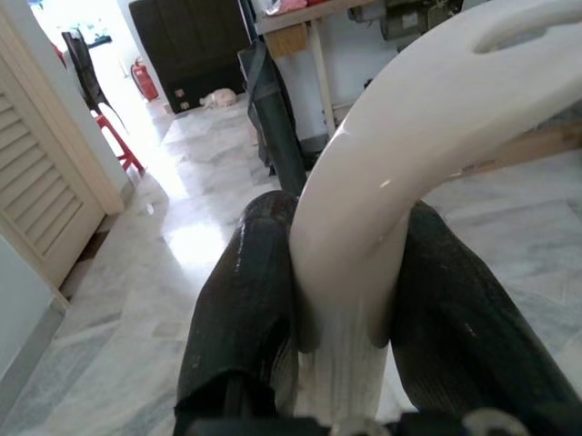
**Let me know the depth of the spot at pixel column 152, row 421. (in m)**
0.929 metres.

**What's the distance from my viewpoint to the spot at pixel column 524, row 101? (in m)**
0.070 metres.

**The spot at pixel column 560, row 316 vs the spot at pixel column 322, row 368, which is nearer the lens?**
The spot at pixel column 322, row 368.

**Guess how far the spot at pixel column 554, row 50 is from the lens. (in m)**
0.070 metres.

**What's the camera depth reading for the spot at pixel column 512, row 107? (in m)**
0.071 metres.

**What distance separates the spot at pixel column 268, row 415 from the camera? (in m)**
0.086 metres.

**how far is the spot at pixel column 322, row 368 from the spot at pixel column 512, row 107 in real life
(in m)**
0.066 metres.

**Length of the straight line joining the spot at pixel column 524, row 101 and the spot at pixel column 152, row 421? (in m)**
1.097 metres.

